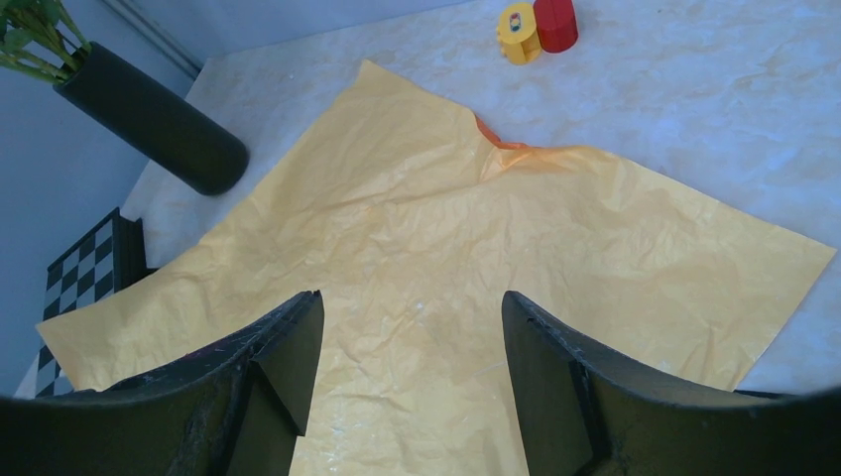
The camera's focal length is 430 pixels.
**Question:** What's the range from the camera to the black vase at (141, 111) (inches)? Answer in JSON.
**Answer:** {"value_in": 19.7}

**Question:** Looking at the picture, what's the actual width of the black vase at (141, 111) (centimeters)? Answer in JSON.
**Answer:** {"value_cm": 8.3}

